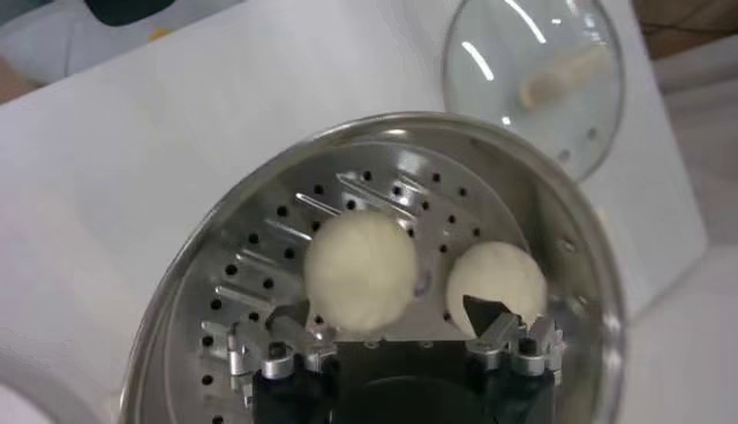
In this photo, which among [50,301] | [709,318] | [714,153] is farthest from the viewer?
[714,153]

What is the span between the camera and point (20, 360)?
322mm

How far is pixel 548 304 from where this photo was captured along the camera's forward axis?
0.297 meters

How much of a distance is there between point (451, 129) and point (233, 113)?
0.809ft

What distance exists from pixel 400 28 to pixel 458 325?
1.055 ft

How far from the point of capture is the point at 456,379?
0.144m

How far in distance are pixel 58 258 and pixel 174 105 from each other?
0.168 meters

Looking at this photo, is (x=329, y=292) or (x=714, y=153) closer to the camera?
(x=329, y=292)

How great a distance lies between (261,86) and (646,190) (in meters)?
0.553

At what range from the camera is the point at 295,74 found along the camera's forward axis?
384 millimetres

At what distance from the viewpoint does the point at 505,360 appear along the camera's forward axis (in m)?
0.154

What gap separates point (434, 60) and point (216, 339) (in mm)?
365

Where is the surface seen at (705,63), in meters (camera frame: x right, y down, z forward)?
(0.910, -0.423, 1.028)

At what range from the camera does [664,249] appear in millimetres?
577

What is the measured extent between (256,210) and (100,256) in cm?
20.5

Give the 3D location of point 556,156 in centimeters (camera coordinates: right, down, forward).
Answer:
(24.3, -8.3, 49.9)

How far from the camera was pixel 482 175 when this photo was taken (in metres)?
0.287

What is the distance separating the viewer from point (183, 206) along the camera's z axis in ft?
1.170

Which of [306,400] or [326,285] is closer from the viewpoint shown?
[306,400]

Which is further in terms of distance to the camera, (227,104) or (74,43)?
(74,43)

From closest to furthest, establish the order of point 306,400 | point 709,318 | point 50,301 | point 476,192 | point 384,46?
point 306,400 → point 476,192 → point 50,301 → point 384,46 → point 709,318

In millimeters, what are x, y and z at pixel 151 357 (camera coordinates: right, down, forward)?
(-112, 71, 192)

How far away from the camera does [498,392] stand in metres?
0.138
